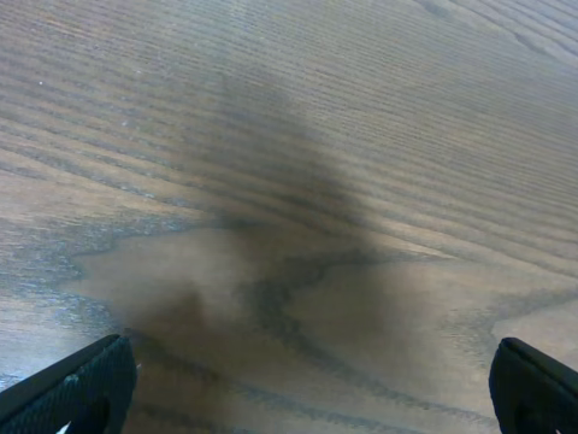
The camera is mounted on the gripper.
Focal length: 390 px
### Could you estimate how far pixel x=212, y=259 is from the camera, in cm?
about 17.2 cm

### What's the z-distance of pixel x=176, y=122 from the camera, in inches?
about 7.5 in

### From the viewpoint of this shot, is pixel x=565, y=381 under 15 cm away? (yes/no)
yes

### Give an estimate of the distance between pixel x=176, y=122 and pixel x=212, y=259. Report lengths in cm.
about 7.0 cm

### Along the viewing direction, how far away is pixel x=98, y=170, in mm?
about 173 mm

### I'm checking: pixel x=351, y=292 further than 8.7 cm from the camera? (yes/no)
yes

